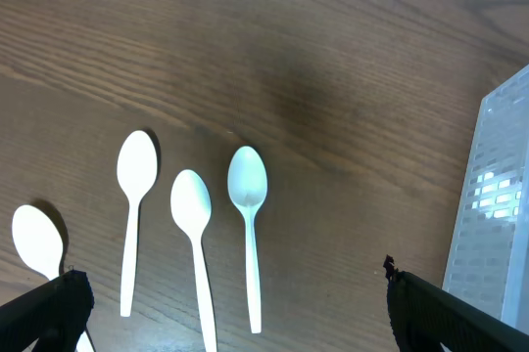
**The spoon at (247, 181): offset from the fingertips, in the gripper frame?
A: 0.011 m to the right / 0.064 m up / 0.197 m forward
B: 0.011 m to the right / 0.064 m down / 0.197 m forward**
B: 0.011 m to the right / 0.064 m down / 0.197 m forward

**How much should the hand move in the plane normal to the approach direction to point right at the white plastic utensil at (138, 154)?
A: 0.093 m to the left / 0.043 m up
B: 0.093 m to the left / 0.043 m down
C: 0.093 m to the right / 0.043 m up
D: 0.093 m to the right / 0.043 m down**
B: 0.093 m to the left / 0.043 m down

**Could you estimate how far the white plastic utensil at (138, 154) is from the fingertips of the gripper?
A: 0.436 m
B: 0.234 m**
B: 0.234 m

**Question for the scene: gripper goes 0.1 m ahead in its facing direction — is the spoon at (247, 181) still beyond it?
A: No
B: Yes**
B: Yes

